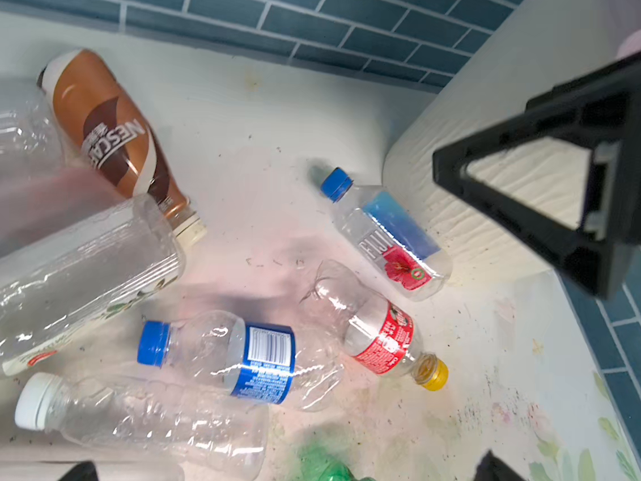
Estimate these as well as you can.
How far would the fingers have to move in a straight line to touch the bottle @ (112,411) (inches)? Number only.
8.7

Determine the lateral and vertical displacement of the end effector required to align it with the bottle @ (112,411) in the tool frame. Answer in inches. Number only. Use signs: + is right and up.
[-4.7, -5.0]

